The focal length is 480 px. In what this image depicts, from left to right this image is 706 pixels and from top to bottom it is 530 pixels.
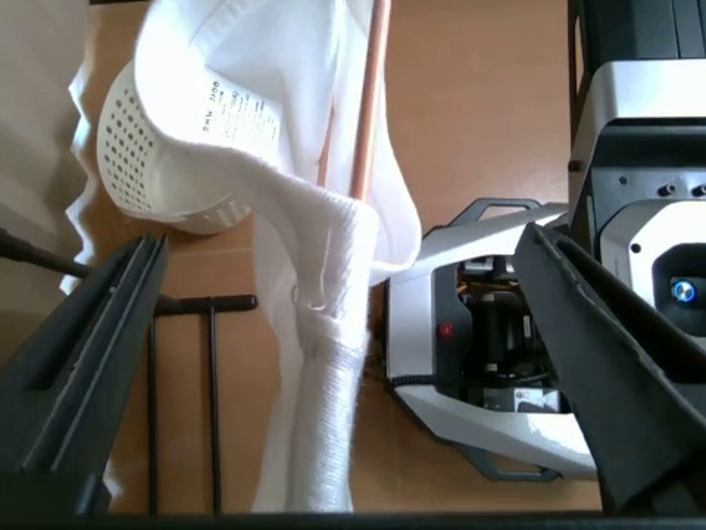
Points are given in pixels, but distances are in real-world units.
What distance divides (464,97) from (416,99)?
0.128 m

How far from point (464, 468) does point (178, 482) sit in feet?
2.348

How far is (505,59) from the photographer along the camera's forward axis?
4.484ft

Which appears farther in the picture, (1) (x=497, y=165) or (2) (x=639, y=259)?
(1) (x=497, y=165)

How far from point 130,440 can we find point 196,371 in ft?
0.794

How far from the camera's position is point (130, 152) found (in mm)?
1097

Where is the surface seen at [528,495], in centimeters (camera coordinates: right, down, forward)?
(41.4, 54.9, 117.4)

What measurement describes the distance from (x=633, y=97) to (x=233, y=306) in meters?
1.042

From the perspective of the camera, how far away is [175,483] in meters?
1.177

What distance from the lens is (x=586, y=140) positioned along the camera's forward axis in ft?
1.405

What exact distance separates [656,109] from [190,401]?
3.797 ft

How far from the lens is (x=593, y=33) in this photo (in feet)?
1.343

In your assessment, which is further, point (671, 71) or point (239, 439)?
point (239, 439)

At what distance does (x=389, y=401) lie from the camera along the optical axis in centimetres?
121.0

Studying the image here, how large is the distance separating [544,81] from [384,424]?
1.013 metres

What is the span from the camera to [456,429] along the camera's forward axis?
102.0 cm

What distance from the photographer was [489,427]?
0.986 meters

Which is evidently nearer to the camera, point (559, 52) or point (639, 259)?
point (639, 259)

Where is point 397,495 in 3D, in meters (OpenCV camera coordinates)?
(0.106, 0.561, 1.171)

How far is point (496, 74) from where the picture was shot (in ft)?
4.462

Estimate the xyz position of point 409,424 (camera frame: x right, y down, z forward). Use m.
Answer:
(0.137, 0.397, 1.202)
